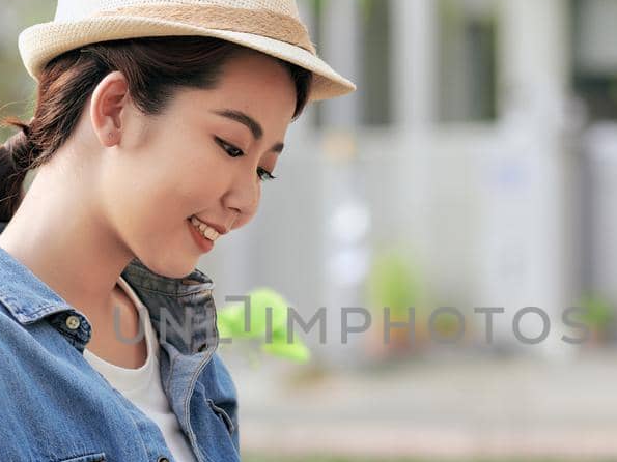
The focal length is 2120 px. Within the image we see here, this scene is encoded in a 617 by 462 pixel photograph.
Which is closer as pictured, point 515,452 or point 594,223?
point 515,452

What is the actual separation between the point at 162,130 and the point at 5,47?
40.2 feet

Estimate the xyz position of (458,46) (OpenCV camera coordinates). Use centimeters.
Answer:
(144, -177, 2030)

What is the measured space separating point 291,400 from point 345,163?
2.41m

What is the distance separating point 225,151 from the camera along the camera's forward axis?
2318 millimetres

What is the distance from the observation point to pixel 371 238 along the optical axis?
17.3 metres

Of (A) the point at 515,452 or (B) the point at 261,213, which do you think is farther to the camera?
(B) the point at 261,213

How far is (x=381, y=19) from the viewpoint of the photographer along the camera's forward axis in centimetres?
2226

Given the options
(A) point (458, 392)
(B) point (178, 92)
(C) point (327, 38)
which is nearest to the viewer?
(B) point (178, 92)

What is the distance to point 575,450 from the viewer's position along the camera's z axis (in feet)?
40.6

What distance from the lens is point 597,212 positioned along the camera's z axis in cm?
1656

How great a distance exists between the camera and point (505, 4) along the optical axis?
779 inches

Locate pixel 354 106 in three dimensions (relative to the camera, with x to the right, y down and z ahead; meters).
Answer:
(0.43, -1.16, 19.81)

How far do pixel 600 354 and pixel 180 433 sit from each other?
1409 centimetres

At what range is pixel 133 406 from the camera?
2.33m

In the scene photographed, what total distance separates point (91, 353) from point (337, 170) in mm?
14846

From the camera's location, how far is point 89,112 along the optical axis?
2.32 meters

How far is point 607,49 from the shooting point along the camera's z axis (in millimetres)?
19853

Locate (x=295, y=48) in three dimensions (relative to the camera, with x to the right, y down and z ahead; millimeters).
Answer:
(-15, -199, 2312)

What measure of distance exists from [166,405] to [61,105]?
373 millimetres

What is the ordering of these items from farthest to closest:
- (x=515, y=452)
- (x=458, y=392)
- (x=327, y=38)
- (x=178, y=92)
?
(x=327, y=38) > (x=458, y=392) > (x=515, y=452) > (x=178, y=92)

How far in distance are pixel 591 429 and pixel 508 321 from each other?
3693 millimetres

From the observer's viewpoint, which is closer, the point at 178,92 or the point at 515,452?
the point at 178,92
